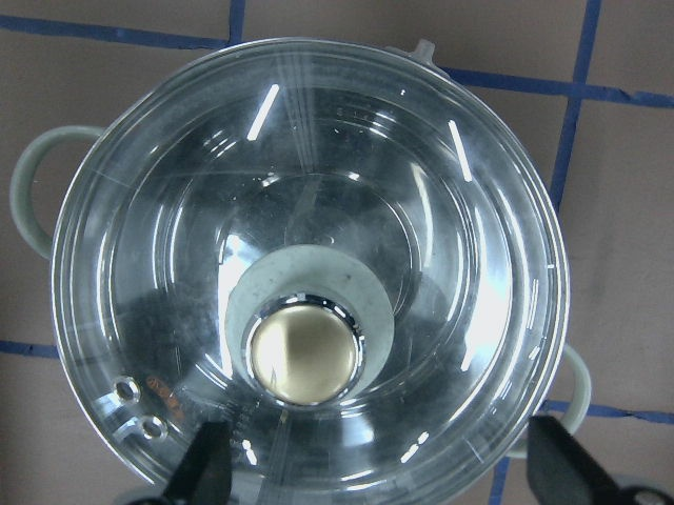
### In terms of depth, which comes first from the camera: the point at column 612, row 282 or the point at column 376, row 343?
The point at column 376, row 343

### Tell me the distance between the point at column 395, row 389 and the point at column 72, row 422.
Around 26.5 centimeters

### Under 20 centimeters from the camera, the point at column 578, row 135? Return a boolean.
False

